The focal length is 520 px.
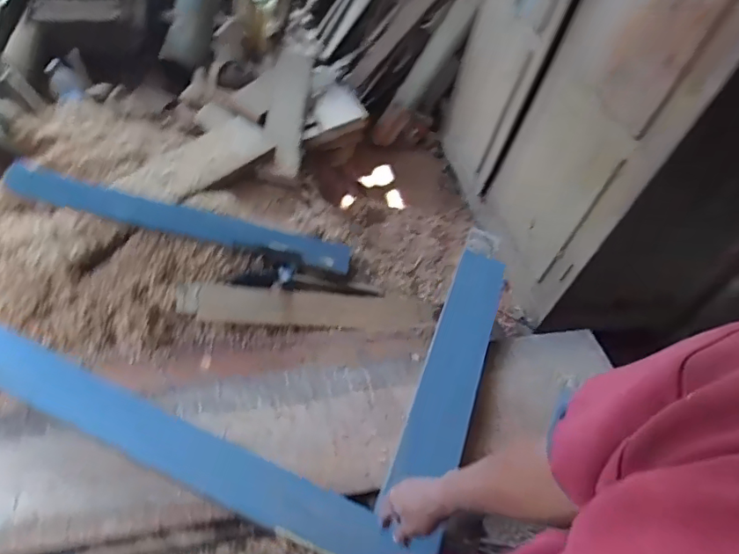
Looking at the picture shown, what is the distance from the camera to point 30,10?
1.966 m

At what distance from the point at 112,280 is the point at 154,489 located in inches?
25.85

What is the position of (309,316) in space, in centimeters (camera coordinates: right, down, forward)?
(-16.8, 10.7, 140.8)

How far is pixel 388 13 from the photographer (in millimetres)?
2361

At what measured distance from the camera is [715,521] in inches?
9.04

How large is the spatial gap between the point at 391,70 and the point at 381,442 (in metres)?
1.612

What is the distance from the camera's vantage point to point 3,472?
0.778 m

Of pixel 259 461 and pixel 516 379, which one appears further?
pixel 516 379

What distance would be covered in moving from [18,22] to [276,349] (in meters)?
1.830

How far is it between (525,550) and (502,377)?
651 millimetres

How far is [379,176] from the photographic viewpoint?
85.42 inches

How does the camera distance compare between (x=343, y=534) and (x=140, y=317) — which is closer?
(x=343, y=534)

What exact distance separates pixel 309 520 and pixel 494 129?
1.462m

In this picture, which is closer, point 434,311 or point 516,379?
point 516,379

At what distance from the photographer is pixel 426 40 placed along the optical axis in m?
2.011

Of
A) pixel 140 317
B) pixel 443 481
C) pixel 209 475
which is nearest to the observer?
pixel 443 481

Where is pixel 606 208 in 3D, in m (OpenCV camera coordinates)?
(0.571, -0.167, 1.363)

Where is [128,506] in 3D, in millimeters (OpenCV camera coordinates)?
(-382, 364, 781)

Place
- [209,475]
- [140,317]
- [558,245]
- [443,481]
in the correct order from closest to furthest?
1. [443,481]
2. [209,475]
3. [140,317]
4. [558,245]

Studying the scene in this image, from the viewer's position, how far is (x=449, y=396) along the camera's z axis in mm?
1085

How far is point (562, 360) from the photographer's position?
1.140m

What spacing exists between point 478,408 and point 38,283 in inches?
42.81

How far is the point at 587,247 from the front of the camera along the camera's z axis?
4.759ft
